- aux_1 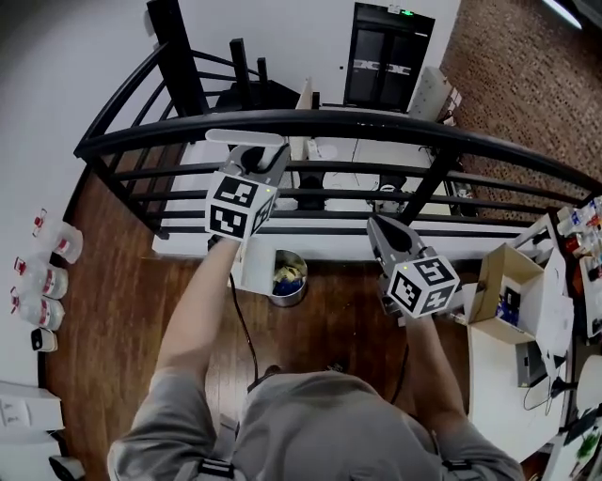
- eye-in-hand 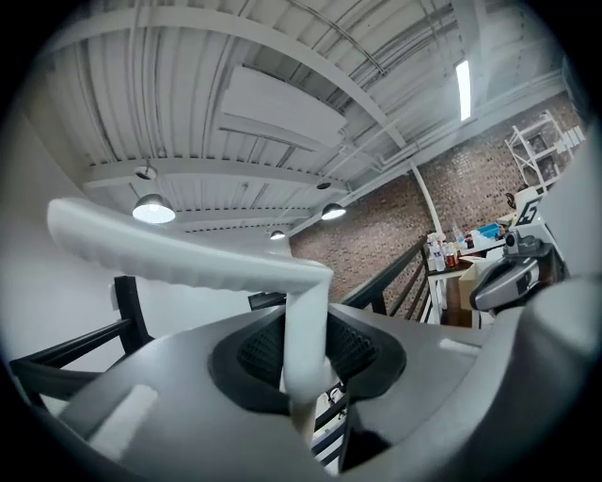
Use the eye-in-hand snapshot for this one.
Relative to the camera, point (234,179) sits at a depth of 2.16 m.
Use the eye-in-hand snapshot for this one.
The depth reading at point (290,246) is 7.00 m.
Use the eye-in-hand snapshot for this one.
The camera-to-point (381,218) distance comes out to 3.35 m.
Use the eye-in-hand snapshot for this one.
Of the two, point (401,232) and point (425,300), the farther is point (401,232).
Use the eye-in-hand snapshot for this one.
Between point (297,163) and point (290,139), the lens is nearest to point (290,139).
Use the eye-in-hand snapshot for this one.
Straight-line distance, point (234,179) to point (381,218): 3.45 m.
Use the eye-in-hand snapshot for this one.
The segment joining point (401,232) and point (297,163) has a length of 2.83 m.
